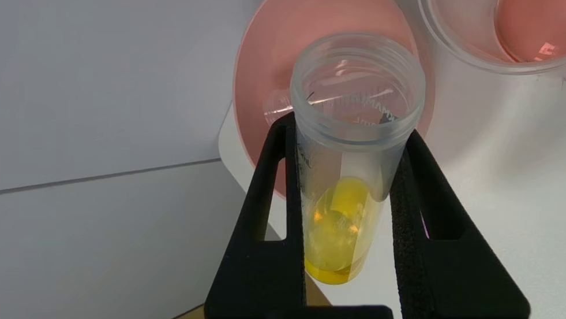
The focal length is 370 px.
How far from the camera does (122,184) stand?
381 millimetres

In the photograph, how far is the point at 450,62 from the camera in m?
0.24

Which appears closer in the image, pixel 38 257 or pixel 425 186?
pixel 425 186

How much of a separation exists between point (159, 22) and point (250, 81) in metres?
0.08

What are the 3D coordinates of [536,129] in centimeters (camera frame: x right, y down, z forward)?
(15.2, -1.8, 21.0)

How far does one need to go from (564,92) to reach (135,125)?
12.85 inches

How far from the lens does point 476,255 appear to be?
0.238 ft

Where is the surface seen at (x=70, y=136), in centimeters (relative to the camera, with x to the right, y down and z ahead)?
(-17.0, -1.9, 31.0)

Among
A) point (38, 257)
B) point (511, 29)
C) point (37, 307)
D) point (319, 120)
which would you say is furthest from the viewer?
point (37, 307)

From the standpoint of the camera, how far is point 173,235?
0.51 m

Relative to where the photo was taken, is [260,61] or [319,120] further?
[260,61]

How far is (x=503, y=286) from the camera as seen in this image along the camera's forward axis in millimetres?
66

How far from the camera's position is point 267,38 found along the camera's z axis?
272 millimetres

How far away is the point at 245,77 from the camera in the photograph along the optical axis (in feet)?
0.92

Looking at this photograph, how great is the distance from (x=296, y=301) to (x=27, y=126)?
0.29 meters

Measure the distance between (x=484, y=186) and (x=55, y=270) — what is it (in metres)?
0.41

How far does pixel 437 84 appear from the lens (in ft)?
0.82

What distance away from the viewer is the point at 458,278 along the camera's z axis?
0.07 metres

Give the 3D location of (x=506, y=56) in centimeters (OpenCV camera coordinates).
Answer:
(13.4, -6.1, 20.9)

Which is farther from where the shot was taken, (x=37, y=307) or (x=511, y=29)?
(x=37, y=307)

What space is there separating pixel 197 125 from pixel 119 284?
0.830 ft

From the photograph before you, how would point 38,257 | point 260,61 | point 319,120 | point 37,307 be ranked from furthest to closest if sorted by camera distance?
point 37,307 > point 38,257 > point 260,61 > point 319,120

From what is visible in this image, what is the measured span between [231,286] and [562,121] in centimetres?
21.8
